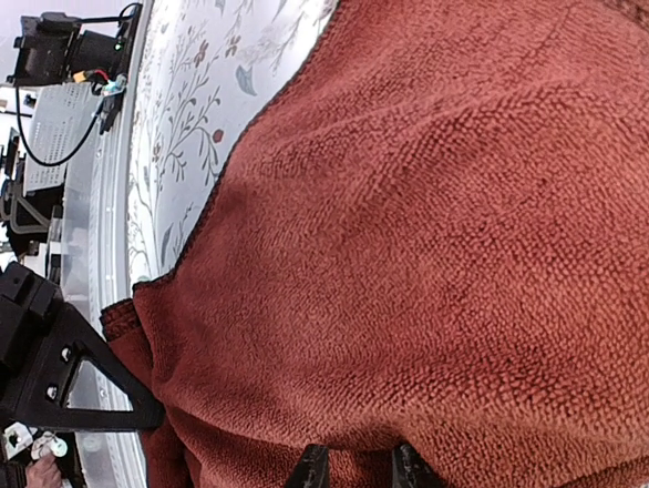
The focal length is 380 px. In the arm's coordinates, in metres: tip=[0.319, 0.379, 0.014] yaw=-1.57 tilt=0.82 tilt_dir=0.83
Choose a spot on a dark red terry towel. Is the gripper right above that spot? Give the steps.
Dark red terry towel: pixel (446, 254)
Where the gripper would land: (361, 456)
Gap right in the picture ≈ 0.025 m
Gap up in the picture ≈ 0.052 m
Picture right, in the arm's axes = (cos(yaw), sin(yaw)) = (cos(-1.57), sin(-1.57)) = (0.001, -1.000)
Picture up, in the arm's axes = (-sin(yaw), cos(yaw)) = (1.000, 0.001)
Move = gap right × picture right + gap up × picture up = 0.025 × (0.001, -1.000) + 0.052 × (1.000, 0.001) = (0.052, -0.025) m
Goal = tip + move = (0.319, 0.379) + (0.052, -0.025) = (0.371, 0.354) m
Length of the move = √(0.052² + (-0.025)²) = 0.058 m
Lined up (within 0.02 m)? 0.058 ≥ 0.02, so no
